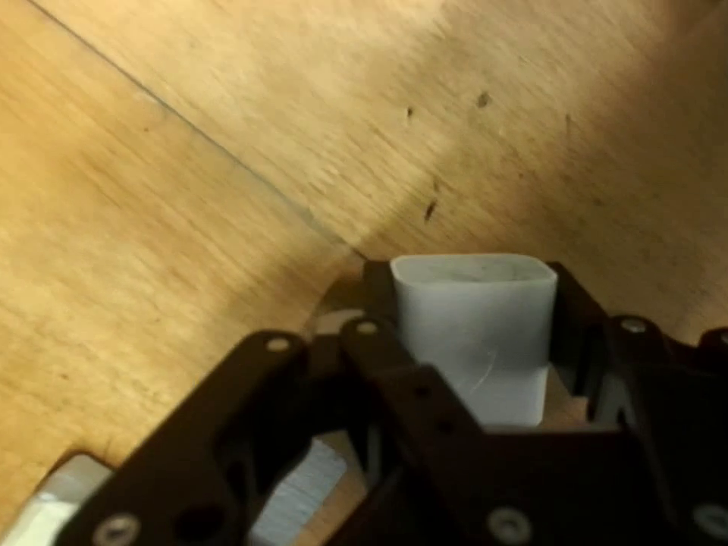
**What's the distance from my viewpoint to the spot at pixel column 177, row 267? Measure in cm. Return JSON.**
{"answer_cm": 18.4}

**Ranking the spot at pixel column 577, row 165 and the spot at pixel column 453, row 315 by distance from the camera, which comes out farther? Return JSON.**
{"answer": "spot at pixel column 577, row 165"}

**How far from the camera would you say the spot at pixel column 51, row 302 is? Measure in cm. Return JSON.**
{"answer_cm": 18.6}

